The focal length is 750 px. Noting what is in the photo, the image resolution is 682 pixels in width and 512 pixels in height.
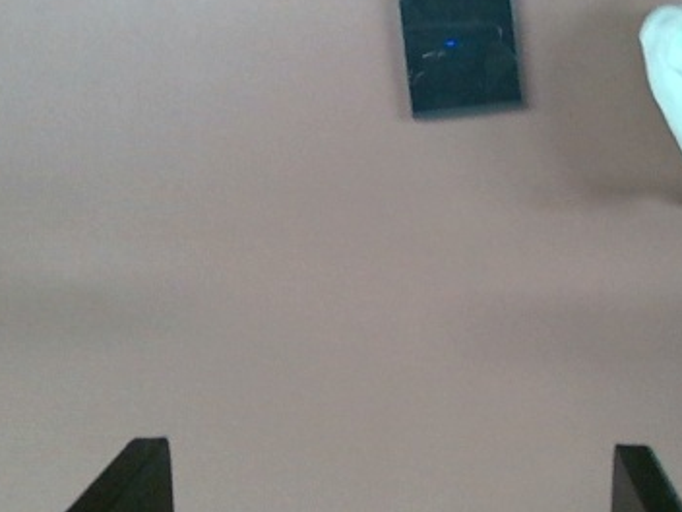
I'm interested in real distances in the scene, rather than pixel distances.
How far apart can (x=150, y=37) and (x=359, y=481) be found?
0.342 metres

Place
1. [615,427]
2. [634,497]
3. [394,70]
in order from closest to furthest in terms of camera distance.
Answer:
[634,497]
[394,70]
[615,427]

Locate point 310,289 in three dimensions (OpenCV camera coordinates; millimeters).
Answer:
(-19, 23, 530)

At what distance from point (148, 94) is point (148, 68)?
1.6 centimetres

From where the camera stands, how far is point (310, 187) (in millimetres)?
510

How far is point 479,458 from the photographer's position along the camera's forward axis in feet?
1.786

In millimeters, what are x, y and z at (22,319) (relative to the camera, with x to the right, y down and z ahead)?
(-221, 43, 568)

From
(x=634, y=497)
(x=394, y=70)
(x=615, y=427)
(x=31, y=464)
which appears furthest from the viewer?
(x=31, y=464)

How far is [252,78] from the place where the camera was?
1.628 ft

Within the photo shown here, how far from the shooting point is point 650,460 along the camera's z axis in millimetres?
133

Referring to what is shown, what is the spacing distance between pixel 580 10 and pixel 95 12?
31.4cm

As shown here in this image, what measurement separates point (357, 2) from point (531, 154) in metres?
0.150

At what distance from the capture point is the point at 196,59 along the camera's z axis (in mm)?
499

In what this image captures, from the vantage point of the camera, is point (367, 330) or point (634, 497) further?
point (367, 330)

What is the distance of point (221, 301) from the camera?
0.542m

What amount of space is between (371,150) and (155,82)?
0.486ft

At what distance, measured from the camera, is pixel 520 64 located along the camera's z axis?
466mm

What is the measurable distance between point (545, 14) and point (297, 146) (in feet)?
0.603

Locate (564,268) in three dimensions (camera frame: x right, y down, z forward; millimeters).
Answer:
(152, 9, 498)

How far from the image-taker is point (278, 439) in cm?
56.4

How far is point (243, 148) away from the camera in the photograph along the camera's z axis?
51.0cm

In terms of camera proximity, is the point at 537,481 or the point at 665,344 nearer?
the point at 665,344
